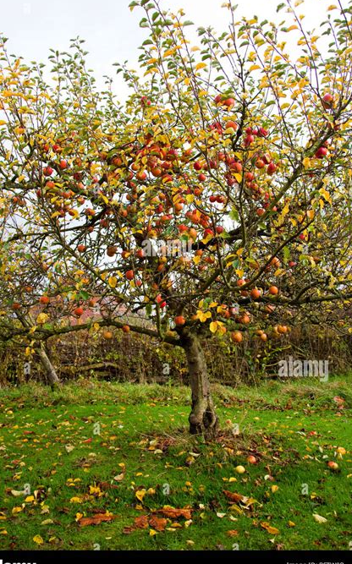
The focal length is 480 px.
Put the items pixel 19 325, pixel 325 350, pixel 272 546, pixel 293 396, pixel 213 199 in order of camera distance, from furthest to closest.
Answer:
pixel 325 350 > pixel 293 396 > pixel 19 325 > pixel 213 199 > pixel 272 546

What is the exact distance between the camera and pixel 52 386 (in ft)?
33.3

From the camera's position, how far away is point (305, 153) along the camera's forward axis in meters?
3.59

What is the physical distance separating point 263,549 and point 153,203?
307cm

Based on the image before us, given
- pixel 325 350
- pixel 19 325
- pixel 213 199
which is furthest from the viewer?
pixel 325 350

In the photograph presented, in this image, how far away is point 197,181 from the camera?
4.57m

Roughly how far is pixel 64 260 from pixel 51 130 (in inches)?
72.5

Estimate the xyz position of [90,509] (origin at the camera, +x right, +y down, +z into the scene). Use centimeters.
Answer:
(-82, 219, 463)

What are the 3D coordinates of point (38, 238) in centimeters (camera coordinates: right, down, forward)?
(-160, -51, 551)

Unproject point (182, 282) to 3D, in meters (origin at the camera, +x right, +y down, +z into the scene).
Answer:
(0.08, 0.01, 5.73)

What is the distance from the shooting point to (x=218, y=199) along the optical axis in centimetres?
476

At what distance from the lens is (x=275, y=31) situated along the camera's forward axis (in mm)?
3677

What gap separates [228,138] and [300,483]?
3.48 m

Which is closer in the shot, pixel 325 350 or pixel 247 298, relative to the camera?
pixel 247 298

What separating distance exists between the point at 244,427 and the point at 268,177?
3211mm

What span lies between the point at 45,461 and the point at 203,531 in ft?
8.43

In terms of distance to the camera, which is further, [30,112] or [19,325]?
[19,325]

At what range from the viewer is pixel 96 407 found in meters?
8.55

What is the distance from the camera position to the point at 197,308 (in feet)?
14.4

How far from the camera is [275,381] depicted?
11.3 meters

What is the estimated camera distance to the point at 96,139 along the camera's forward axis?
14.6 ft

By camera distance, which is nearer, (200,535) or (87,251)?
(200,535)

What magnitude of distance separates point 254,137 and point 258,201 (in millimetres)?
602
